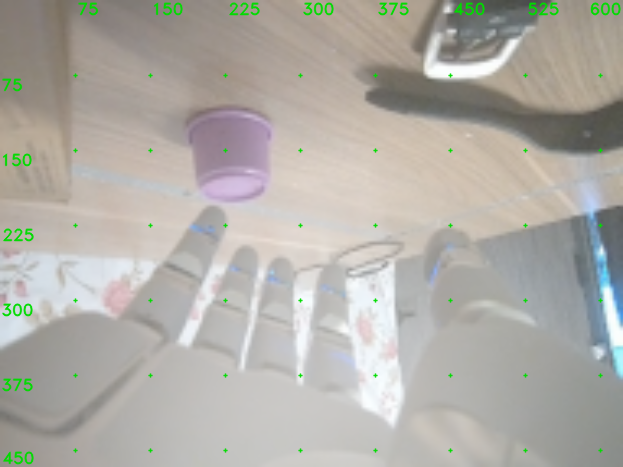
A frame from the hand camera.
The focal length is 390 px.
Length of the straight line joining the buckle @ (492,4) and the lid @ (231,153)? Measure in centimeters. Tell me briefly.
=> Straight line: 16.1 cm.
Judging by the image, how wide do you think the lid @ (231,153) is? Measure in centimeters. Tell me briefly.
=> I'd estimate 5.4 cm.
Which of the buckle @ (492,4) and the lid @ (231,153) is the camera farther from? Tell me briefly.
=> I'd go with the lid.
